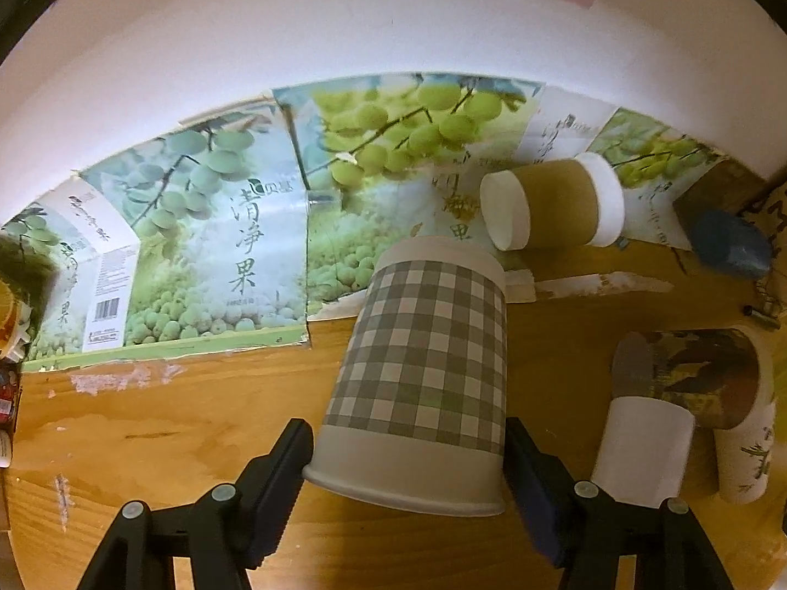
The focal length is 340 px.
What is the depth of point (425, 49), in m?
0.12
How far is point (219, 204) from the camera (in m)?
0.20
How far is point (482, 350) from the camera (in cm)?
9.6
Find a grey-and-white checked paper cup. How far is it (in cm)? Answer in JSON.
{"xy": [411, 435], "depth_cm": 8.0}
